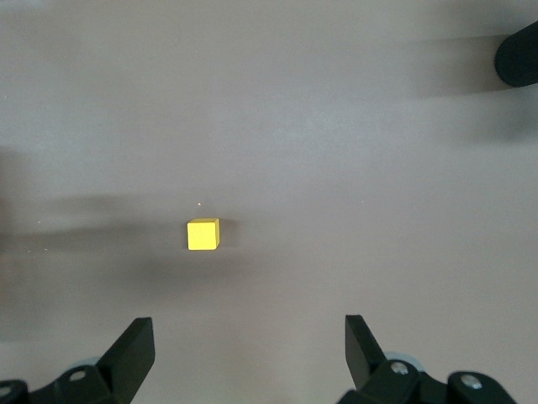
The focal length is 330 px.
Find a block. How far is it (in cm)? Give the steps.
Position in the image: (204, 229)
Endpoints: (187, 233), (218, 233)
Span in pixels = 218 − 187 = 31 px
Actual span ≈ 5.3 cm
Distance from the camera = focal length × actual span ÷ span in pixels = 330 × 5.3 ÷ 31 = 56.4 cm
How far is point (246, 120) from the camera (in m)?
0.598
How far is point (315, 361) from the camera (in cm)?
65.0
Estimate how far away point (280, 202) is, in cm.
61.5
